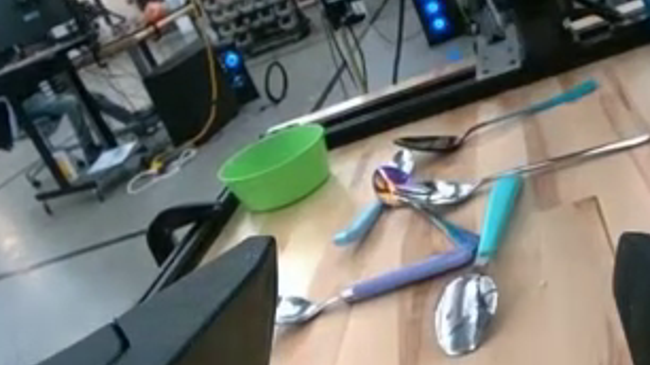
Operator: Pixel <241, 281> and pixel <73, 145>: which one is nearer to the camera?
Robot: Pixel <241, 281>
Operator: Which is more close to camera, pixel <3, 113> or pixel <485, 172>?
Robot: Pixel <485, 172>
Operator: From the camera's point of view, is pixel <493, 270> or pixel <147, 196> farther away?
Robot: Pixel <147, 196>
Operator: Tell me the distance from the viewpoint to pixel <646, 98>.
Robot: About 58 cm
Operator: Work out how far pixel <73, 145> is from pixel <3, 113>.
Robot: About 72 cm
